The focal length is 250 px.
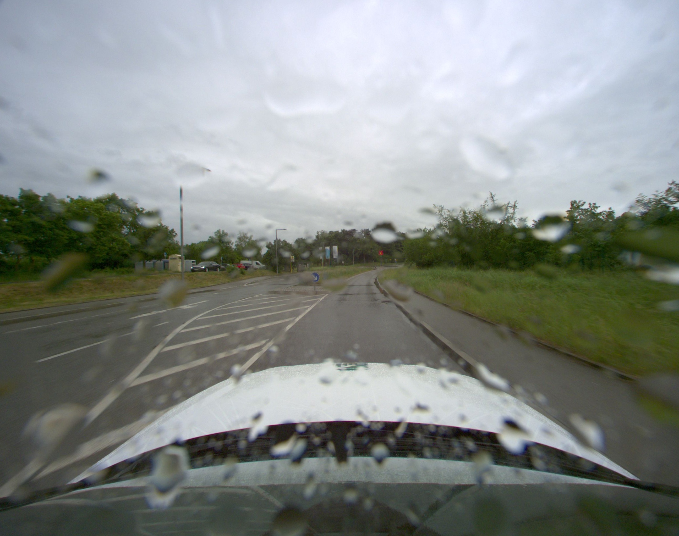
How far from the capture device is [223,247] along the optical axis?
4488 cm

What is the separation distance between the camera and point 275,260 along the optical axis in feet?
154

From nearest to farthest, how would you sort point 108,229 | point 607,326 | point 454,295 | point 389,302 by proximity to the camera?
point 607,326, point 454,295, point 389,302, point 108,229

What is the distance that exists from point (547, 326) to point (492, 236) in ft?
77.5

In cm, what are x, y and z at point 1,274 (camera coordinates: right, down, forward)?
(-2051, 47, 1522)

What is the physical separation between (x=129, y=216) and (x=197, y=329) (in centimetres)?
4212

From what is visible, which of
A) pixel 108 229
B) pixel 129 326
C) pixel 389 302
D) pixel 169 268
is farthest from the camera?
pixel 169 268

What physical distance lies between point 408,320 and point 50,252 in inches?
984

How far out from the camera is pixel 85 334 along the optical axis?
230 inches

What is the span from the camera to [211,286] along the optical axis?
65.6ft

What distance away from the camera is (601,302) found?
5.40m

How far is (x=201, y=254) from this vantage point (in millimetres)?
52182

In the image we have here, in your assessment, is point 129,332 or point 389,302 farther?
point 389,302

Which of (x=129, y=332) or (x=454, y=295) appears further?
(x=454, y=295)

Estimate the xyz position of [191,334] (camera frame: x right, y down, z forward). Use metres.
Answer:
(-3.46, 1.51, 5.73)

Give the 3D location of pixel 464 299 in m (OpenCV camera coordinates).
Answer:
(4.05, 1.09, 8.56)

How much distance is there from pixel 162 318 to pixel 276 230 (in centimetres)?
4029

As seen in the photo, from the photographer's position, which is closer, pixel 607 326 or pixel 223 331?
pixel 607 326

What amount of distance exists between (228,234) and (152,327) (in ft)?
144

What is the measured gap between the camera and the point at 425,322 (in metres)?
6.32

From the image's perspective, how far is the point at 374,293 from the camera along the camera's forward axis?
1479 cm

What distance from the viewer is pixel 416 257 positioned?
4201cm

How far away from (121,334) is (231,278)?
2319cm
